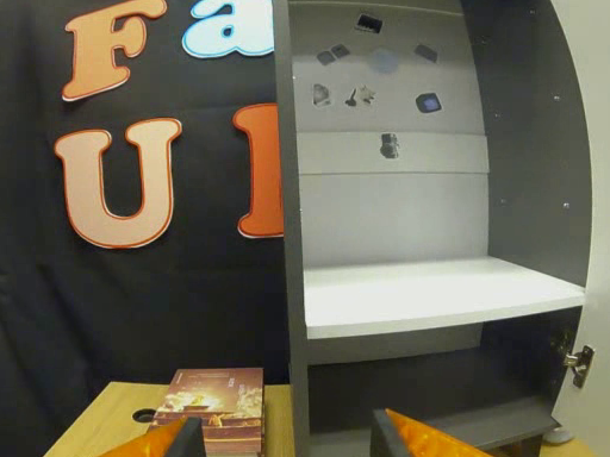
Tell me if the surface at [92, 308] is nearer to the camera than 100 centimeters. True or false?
true
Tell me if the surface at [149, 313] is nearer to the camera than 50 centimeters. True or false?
false
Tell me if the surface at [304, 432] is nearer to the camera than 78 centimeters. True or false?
true
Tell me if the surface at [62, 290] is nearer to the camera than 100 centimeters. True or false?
true
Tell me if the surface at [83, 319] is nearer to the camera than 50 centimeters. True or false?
false
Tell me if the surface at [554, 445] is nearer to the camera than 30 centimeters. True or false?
false
